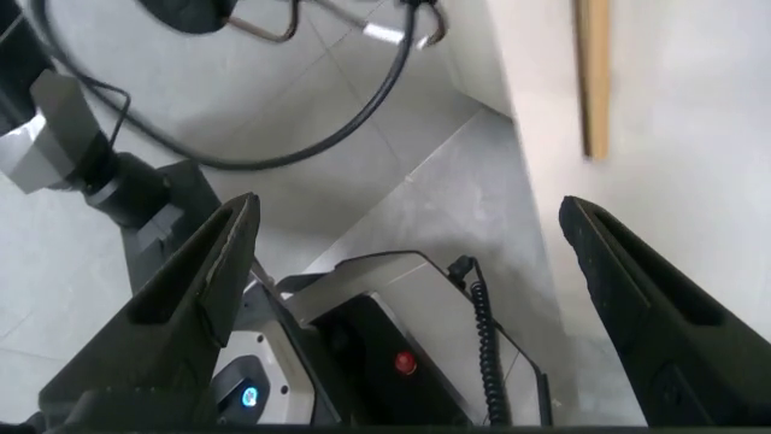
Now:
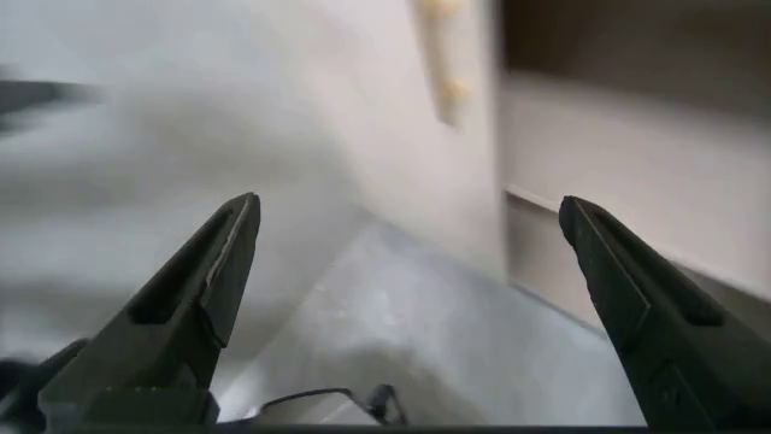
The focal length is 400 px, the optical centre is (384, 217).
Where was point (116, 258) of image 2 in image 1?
[214, 95]
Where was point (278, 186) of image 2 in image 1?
[376, 47]
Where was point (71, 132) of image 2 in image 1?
out of view
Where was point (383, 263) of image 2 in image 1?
[480, 158]
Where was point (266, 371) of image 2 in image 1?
[348, 250]
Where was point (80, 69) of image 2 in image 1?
out of view
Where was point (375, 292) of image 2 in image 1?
[467, 186]
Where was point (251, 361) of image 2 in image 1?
[335, 240]
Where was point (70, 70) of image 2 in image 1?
out of view
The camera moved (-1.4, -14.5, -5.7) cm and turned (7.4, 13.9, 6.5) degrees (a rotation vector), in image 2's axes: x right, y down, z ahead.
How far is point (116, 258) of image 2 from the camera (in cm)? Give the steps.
Match in image 1: (214, 95)
Lens distortion: small
Corrected for the turn = (214, 95) rotated by (-7.4, -13.9, -6.5) degrees = (79, 164)
Shift in y = 164 − 258 = -94 px
Pixels from centre = 164 − 217 = -53 px
Depth = (focal length × move down − pixels from centre × move ahead) ÷ shift = (400 × (-14.5) − (-53) × (-5.7)) ÷ (-94) = (-5800 − 302.1) ÷ (-94) = -6102.1 ÷ (-94) = 64.9 cm
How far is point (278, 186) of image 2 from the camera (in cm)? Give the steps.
Match in image 1: (376, 47)
Lens distortion: small
Corrected for the turn = (376, 47) rotated by (-7.4, -13.9, -6.5) degrees = (263, 107)
Shift in y = 107 − 186 = -79 px
Pixels from centre = 107 − 217 = -110 px
Depth = (focal length × move down − pixels from centre × move ahead) ÷ shift = (400 × (-14.5) − (-110) × (-5.7)) ÷ (-79) = (-5800 − 627) ÷ (-79) = -6427 ÷ (-79) = 81.4 cm
